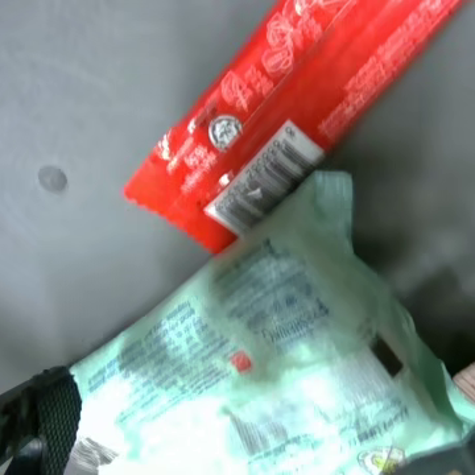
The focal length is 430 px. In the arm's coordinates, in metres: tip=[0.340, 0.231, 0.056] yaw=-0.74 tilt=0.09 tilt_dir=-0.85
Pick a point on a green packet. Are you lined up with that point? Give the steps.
Green packet: pixel (276, 376)
Going straight down, the gripper lands at: (285, 349)
Error right in the picture ≈ -0.002 m
Error up in the picture ≈ -0.007 m
Picture right, in the arm's axes = (cos(yaw), sin(yaw)) = (cos(-0.74), sin(-0.74)) = (0.738, -0.674)
Picture up, in the arm's axes = (-sin(yaw), cos(yaw)) = (0.674, 0.738)
Move = error right × picture right + error up × picture up = -0.002 × (0.738, -0.674) + (-0.007) × (0.674, 0.738) = (-0.006, -0.004) m
New position = tip + move = (0.340, 0.231) + (-0.006, -0.004) = (0.334, 0.227) m
Distance to move = √((-0.006)² + (-0.004)²) = 0.007 m
Lined up (within 0.02 m)? 0.007 < 0.02, so yes
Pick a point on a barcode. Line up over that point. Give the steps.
Barcode: pixel (285, 160)
Going straight down, the gripper lands at: (285, 349)
Error right in the picture ≈ 0.001 m
Error up in the picture ≈ 0.043 m
Picture right, in the arm's axes = (cos(yaw), sin(yaw)) = (cos(-0.74), sin(-0.74)) = (0.738, -0.674)
Picture up, in the arm's axes = (-sin(yaw), cos(yaw)) = (0.674, 0.738)
Move = error right × picture right + error up × picture up = 0.001 × (0.738, -0.674) + 0.043 × (0.674, 0.738) = (0.030, 0.031) m
New position = tip + move = (0.340, 0.231) + (0.030, 0.031) = (0.370, 0.262) m
Distance to move = √(0.030² + 0.031²) = 0.043 m
Lined up to begin with (within 0.02 m)? 0.043 ≥ 0.02, so no
